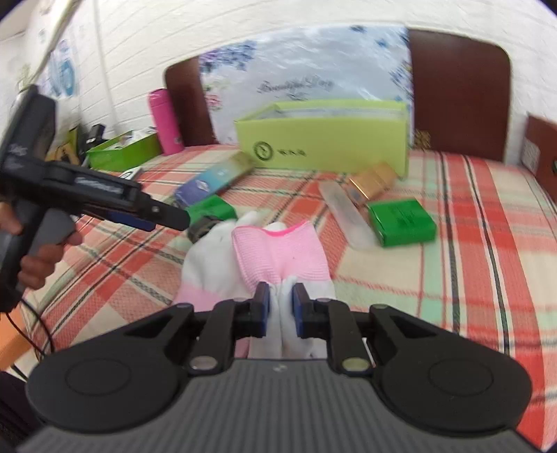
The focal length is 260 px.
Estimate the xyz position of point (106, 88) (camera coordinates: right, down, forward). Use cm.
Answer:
(-71.2, -56.7, 76.8)

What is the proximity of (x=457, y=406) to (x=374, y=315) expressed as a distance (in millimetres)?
50

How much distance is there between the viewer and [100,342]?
5.5cm

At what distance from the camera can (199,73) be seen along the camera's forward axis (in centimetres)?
56.3

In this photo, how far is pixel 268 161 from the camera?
1.424 ft

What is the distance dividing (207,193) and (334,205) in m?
0.181

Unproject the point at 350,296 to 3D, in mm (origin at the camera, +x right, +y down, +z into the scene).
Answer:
(60, 58, 207)

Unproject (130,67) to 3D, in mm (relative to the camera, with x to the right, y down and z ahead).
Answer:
(-521, -554, 663)

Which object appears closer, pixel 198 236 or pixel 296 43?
pixel 198 236

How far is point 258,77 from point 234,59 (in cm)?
7.9

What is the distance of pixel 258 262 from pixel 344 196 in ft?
0.665

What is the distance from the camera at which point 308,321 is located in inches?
3.71

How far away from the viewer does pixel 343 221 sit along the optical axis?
0.945 feet

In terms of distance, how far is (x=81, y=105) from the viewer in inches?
35.66

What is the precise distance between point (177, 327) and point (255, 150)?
0.395 m

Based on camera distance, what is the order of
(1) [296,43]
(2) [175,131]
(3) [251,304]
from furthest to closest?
(2) [175,131] > (1) [296,43] > (3) [251,304]

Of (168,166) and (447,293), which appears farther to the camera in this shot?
(168,166)

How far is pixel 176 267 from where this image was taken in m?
0.266

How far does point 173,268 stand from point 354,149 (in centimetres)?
28.9

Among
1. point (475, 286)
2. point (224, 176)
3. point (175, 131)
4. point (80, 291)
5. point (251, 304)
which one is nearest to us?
point (251, 304)

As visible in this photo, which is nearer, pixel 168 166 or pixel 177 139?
pixel 168 166

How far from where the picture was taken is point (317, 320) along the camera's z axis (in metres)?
0.094

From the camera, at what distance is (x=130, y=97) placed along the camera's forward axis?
74.4cm
